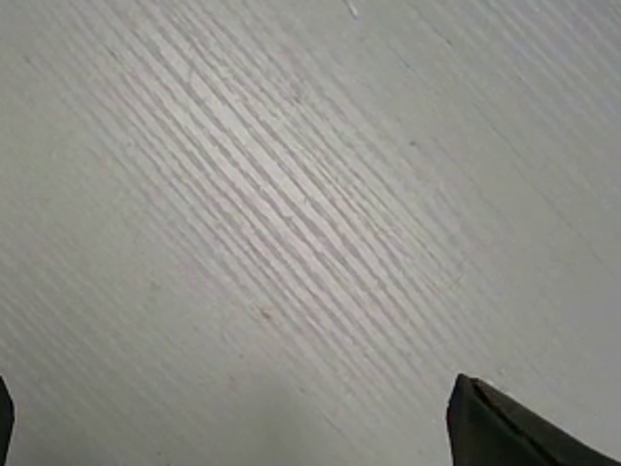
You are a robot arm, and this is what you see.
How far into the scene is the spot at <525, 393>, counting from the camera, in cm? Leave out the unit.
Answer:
24.9
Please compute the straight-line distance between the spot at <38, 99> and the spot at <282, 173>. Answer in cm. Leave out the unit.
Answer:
7.4
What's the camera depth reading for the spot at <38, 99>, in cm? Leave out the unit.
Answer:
23.9
